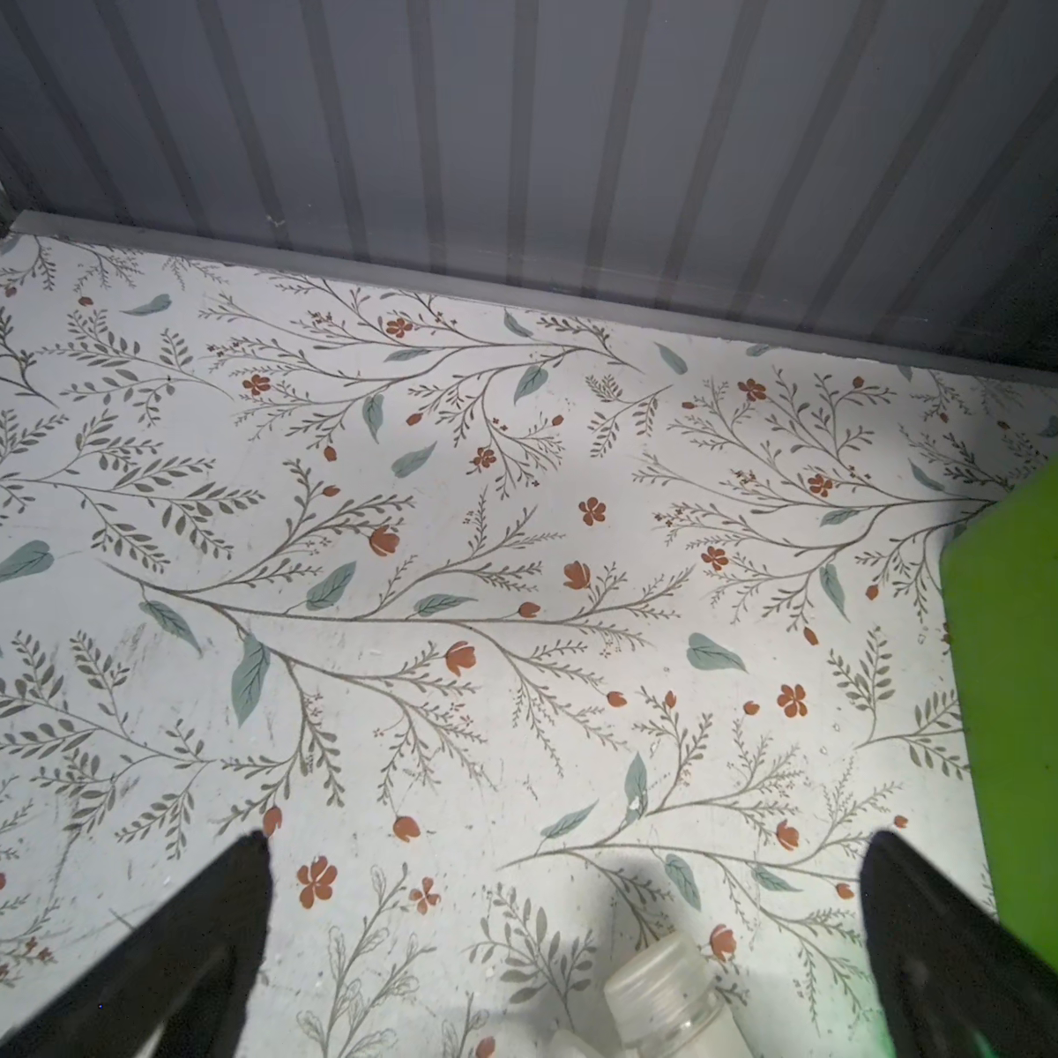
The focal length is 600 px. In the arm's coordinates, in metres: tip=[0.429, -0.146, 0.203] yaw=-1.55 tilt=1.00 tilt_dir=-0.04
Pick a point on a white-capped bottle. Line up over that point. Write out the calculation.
White-capped bottle: at (661, 989)
Spot straight below the gripper: (509, 895)
Gap right in the image ~ 0.054 m
Gap up in the image ~ -0.029 m
Image right, in the arm's axes = (cos(yaw), sin(yaw)) = (cos(-1.55), sin(-1.55)) = (0.021, -1.000)
Image up, in the arm's axes = (-sin(yaw), cos(yaw)) = (1.000, 0.021)
Move = gap right * image right + gap up * image up = 0.054 * (0.021, -1.000) + (-0.029) * (1.000, 0.021) = (-0.028, -0.055) m
Target = tip + move = (0.429, -0.146) + (-0.028, -0.055) = (0.401, -0.201) m
Length of the move = sqrt((-0.028)**2 + (-0.055)**2) = 0.062 m
Lined up already (within 0.02 m)? 0.062 >= 0.02, so no
